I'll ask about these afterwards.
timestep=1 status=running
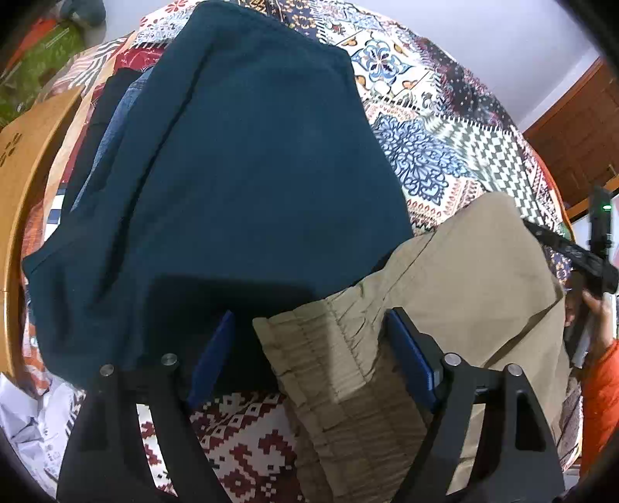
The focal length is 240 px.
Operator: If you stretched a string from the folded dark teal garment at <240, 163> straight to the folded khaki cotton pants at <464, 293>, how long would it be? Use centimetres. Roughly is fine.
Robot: 14 centimetres.
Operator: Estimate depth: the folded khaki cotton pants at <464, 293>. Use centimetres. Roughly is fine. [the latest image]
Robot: 11 centimetres.
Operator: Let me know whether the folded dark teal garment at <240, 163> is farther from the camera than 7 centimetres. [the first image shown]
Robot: Yes.
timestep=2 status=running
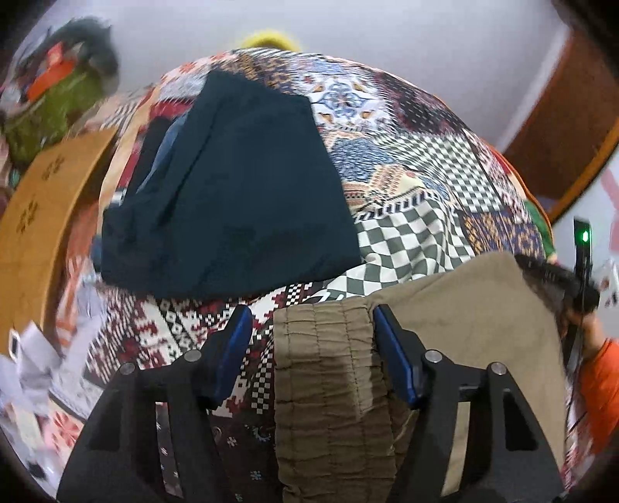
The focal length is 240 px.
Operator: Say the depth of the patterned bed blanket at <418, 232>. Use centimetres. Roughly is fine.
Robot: 21 centimetres.
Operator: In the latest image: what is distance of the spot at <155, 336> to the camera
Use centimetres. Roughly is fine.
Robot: 18 centimetres.
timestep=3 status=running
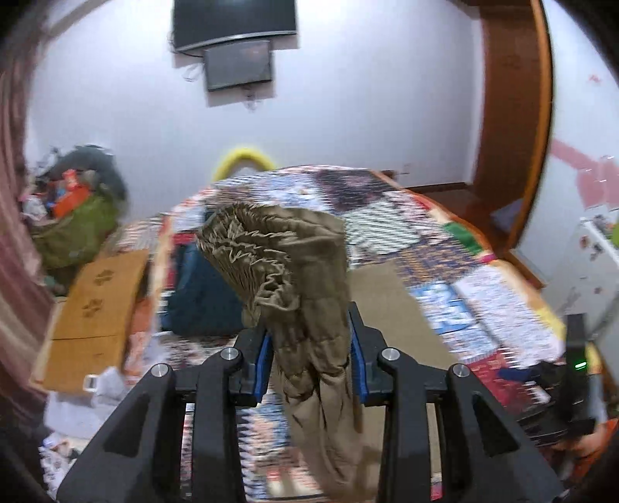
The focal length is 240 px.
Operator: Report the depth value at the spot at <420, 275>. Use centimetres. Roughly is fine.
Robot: 47 centimetres.
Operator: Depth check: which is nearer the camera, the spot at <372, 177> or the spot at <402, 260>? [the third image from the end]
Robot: The spot at <402, 260>.
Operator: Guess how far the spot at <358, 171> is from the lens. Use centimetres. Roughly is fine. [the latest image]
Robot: 85 centimetres.
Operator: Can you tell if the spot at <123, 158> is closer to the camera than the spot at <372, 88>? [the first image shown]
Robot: Yes.
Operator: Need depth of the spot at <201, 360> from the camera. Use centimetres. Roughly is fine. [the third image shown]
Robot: 36 centimetres.
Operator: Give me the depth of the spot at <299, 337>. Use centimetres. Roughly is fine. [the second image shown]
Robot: 9 centimetres.
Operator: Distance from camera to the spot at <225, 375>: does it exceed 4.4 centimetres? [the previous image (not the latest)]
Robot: Yes.
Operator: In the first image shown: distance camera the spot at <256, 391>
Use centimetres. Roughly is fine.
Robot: 12 centimetres.
